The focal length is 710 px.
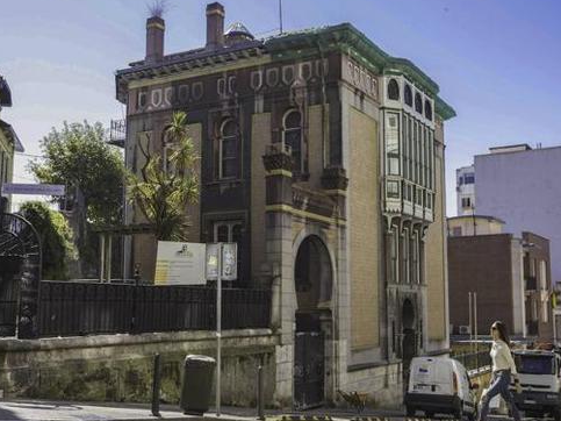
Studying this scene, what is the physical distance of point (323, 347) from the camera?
23.6 meters

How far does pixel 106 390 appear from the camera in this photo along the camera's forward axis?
45.8 feet

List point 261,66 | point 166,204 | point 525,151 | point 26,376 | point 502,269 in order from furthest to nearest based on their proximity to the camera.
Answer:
point 525,151, point 502,269, point 261,66, point 166,204, point 26,376

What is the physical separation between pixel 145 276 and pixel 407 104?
41.7ft

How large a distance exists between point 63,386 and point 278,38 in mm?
16835

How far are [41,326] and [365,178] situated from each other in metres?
16.2

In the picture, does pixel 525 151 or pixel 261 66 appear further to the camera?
pixel 525 151

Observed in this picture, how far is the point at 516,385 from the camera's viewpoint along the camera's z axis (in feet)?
34.8

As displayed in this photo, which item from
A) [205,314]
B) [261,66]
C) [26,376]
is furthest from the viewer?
[261,66]

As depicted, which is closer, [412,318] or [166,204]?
[166,204]

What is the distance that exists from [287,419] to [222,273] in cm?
318

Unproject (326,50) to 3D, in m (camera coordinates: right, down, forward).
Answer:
(1.69, -5.80, 25.71)

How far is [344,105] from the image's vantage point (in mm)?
25377

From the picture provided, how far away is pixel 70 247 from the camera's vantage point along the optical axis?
27.4 metres

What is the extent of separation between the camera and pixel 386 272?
92.0ft

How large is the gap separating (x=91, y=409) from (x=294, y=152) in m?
16.5

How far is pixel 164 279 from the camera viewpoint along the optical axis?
1716cm

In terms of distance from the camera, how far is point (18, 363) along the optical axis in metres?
12.3

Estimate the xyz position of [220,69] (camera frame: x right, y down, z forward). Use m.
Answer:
(-2.37, -5.54, 27.91)

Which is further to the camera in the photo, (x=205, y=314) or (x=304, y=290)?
(x=304, y=290)

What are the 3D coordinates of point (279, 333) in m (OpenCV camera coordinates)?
(-0.03, 3.52, 20.42)

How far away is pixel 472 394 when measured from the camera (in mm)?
22711

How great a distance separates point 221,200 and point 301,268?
14.1 ft
